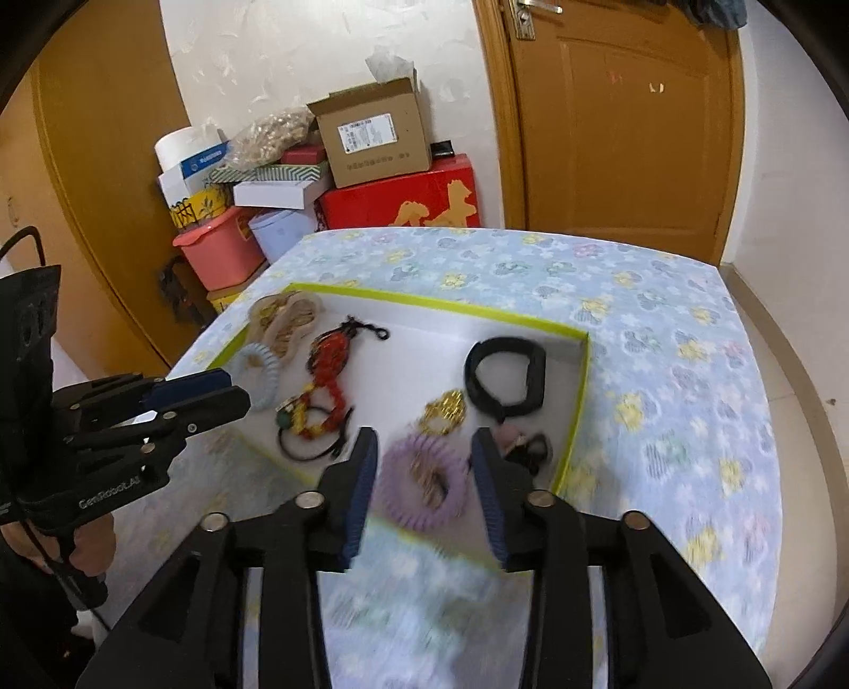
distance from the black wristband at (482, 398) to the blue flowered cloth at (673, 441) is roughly 13 centimeters
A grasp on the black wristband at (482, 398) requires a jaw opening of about 5 centimeters.
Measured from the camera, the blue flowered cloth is 16 centimeters away.
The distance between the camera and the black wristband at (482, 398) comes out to 19 centimeters.
